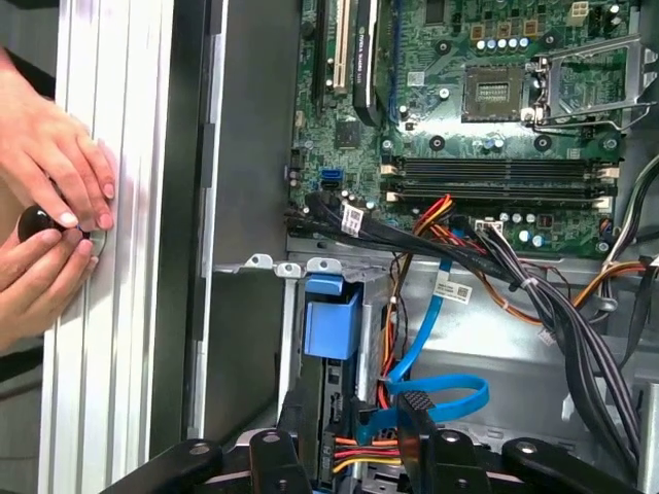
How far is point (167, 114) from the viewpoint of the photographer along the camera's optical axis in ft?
0.661

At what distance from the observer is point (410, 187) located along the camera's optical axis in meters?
0.315

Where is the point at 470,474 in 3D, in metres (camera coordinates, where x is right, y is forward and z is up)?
(0.033, 0.093, -0.051)

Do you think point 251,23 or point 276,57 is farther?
point 276,57

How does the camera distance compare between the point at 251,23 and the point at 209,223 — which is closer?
the point at 209,223

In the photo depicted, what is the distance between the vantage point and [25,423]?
1.488m

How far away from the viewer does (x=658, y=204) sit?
0.922 feet

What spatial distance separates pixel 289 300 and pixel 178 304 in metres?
0.054

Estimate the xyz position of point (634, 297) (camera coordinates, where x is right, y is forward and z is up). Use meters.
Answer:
(0.186, 0.244, -0.028)

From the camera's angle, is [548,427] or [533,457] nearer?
[533,457]

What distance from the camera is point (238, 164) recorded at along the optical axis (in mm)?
234

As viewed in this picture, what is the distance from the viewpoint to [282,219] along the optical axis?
334 mm

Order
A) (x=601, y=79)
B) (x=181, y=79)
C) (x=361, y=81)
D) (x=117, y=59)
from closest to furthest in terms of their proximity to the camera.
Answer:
(x=181, y=79), (x=361, y=81), (x=601, y=79), (x=117, y=59)

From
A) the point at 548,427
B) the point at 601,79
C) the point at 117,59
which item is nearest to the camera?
the point at 601,79

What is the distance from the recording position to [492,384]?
12.65 inches

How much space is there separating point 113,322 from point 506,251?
0.386 meters

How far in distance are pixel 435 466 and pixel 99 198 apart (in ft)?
1.361

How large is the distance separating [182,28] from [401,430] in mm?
205

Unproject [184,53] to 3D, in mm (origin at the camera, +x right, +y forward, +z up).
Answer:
(-70, 198, 97)

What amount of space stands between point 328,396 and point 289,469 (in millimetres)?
109

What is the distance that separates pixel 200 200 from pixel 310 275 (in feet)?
0.217

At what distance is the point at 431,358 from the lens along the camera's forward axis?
33.4 cm

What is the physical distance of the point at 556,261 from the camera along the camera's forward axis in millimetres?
298
